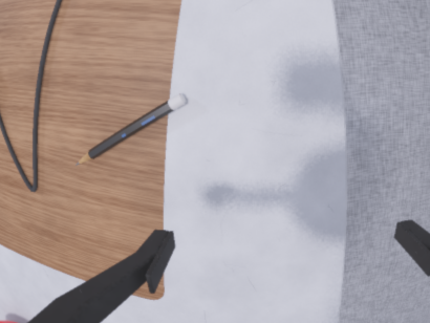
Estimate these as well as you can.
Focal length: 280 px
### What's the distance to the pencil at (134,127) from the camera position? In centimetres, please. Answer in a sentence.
The distance from the camera to the pencil at (134,127) comes out to 19.3 centimeters.

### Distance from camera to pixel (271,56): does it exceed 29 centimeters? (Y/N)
N

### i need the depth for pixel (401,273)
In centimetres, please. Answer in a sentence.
From the viewpoint of this photo, pixel (401,273) is 101.8 centimeters away.

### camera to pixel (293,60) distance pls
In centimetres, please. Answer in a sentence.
The distance from the camera to pixel (293,60) comes out to 17.3 centimeters.

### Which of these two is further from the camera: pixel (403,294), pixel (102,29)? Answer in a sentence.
Depth comparison of pixel (403,294) and pixel (102,29): the farther is pixel (403,294).

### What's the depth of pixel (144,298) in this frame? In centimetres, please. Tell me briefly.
The camera depth at pixel (144,298) is 25.2 centimeters.

